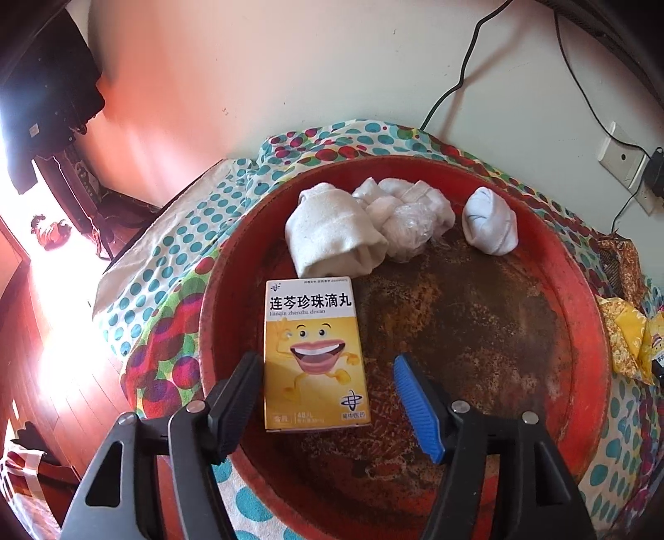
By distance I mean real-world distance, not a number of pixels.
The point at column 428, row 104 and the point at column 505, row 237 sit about 26.4 centimeters from each other.
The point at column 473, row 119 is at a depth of 27.5 centimeters.
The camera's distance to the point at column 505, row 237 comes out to 17.8 centimeters.
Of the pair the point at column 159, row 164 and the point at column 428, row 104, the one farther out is the point at column 159, row 164.
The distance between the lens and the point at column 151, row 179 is 86.1 centimeters.
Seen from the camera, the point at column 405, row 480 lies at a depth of 11.0 centimeters.
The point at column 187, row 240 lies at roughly 41.2 centimeters from the camera.
